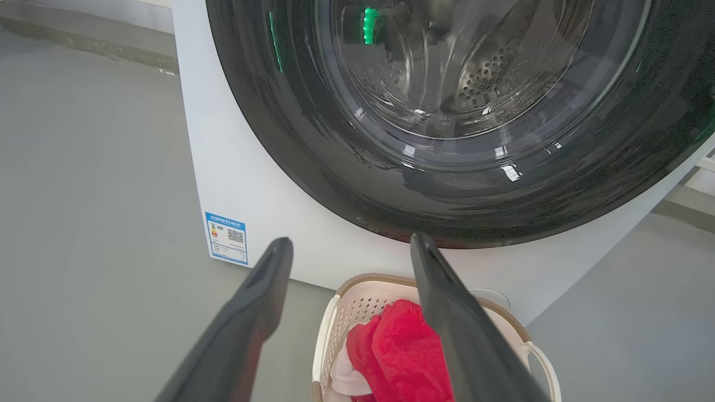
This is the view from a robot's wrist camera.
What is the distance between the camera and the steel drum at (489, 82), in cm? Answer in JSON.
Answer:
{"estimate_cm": 29.4}
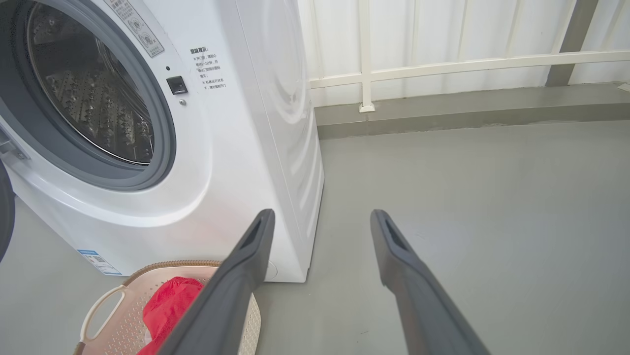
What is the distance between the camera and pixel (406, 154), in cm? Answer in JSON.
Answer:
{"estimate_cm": 90.9}
